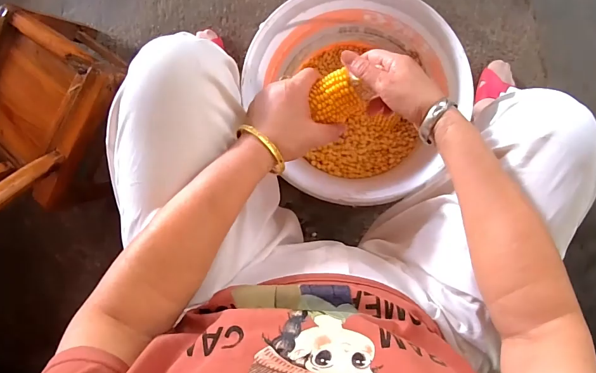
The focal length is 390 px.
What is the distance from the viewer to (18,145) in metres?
0.610

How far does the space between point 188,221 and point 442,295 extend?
0.889ft

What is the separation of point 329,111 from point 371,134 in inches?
13.12

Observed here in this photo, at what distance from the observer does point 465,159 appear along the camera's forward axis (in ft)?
1.145

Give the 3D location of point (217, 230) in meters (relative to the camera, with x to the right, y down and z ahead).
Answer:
(-0.076, 0.040, 0.362)

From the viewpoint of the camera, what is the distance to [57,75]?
0.577m

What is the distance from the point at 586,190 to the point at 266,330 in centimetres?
36.0

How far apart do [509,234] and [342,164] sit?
429 mm

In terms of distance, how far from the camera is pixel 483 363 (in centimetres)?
37.8

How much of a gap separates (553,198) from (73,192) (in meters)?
0.749

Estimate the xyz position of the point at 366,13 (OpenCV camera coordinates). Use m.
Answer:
(0.108, -0.284, 0.585)

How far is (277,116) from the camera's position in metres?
0.387

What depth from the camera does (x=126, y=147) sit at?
1.274 ft

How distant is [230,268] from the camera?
41.4 cm

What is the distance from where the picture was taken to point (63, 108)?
58.1 centimetres

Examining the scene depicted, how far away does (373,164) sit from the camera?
0.716 metres

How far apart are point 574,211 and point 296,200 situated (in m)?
0.698

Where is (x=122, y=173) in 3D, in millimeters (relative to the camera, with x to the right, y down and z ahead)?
(-193, -21, 403)
